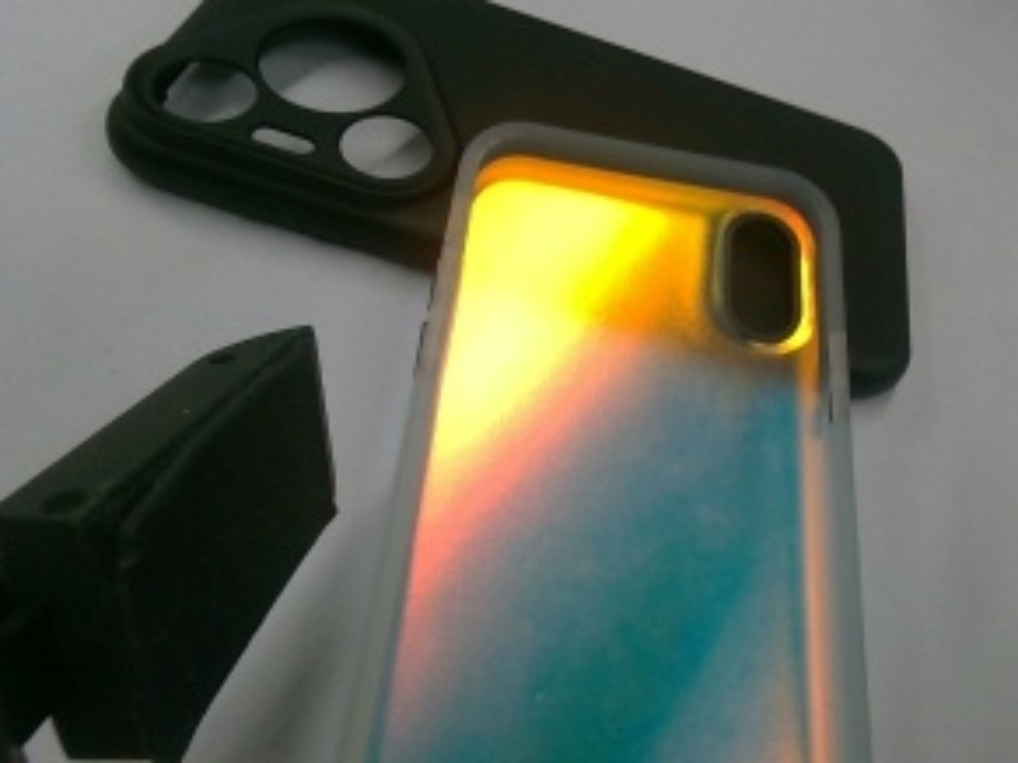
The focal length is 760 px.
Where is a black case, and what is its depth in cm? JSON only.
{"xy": [502, 68], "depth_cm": 17.2}
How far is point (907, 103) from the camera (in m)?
0.22
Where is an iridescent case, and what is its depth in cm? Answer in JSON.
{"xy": [613, 617], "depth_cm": 12.0}
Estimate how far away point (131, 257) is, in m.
0.14
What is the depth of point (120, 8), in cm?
16.7
